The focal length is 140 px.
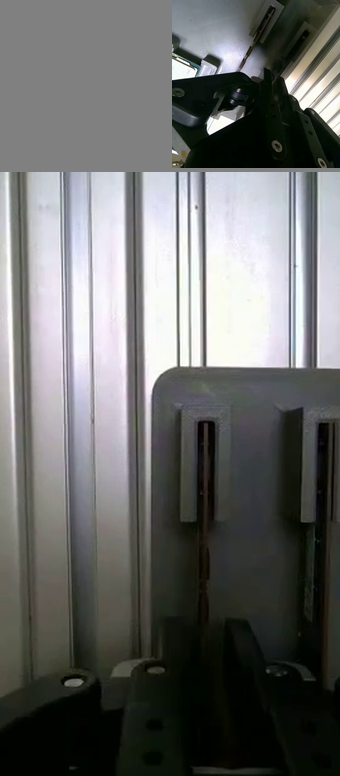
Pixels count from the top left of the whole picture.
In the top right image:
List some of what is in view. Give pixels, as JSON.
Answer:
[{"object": "ram", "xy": [254, 41]}]

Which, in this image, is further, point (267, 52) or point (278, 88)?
point (267, 52)

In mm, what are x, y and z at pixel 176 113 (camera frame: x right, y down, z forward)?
(-37, 14, 67)

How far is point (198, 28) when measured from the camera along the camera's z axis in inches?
5.70

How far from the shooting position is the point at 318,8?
12.9 cm

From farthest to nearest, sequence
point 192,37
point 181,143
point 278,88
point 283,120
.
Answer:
point 192,37 → point 278,88 → point 283,120 → point 181,143

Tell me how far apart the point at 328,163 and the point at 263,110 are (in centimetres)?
4.2

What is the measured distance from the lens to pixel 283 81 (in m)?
0.142

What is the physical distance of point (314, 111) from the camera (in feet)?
0.366

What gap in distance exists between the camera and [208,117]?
0.071 m

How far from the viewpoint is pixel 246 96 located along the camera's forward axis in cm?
10.8

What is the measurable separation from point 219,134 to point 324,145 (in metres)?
0.067

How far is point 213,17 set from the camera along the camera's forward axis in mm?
138

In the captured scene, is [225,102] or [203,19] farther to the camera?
[203,19]

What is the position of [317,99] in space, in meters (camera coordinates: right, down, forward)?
(0.086, 0.022, 0.187)

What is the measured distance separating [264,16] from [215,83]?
0.236ft

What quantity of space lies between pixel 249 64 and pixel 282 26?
54 mm

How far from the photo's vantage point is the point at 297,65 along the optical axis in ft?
0.540
